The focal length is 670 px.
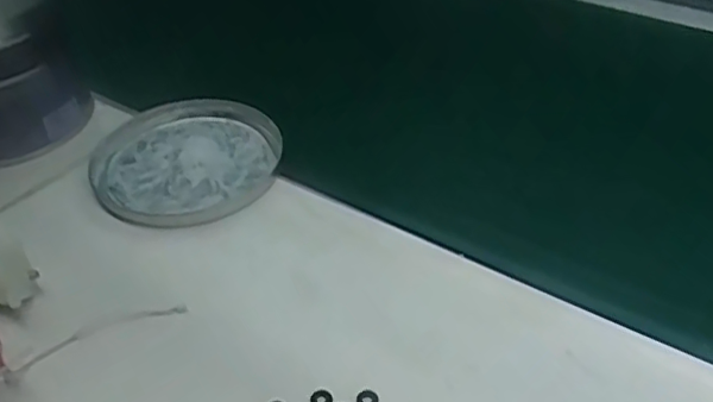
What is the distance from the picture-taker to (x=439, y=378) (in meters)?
0.334

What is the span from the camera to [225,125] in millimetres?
512

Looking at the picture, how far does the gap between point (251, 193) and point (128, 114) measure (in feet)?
0.430

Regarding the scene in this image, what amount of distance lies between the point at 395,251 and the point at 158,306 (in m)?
0.140

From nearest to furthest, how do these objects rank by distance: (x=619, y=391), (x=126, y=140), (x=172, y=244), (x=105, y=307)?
(x=619, y=391) < (x=105, y=307) < (x=172, y=244) < (x=126, y=140)

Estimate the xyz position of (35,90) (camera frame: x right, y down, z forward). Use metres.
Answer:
(-0.241, -0.082, 0.499)

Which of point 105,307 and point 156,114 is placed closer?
point 105,307

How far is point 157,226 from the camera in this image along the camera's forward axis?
418 mm

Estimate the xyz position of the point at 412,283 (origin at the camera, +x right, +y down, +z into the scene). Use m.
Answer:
(0.033, 0.048, 0.384)

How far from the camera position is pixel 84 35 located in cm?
42.5

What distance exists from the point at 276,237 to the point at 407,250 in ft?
0.263

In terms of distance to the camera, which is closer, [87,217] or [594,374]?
[594,374]

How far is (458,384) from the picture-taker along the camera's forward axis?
33.1 cm

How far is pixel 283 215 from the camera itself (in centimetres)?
42.2

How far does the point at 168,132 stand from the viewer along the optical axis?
0.506 m

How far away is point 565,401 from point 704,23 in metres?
0.489

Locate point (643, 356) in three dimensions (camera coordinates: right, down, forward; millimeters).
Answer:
(147, 80, 342)

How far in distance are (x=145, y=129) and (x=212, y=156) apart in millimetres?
65

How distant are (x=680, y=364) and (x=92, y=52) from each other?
0.417m

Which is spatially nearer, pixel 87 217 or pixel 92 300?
pixel 92 300

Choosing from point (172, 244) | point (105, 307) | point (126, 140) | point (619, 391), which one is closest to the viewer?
point (619, 391)

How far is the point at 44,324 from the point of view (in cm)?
36.1

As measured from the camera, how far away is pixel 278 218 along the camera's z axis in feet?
1.383
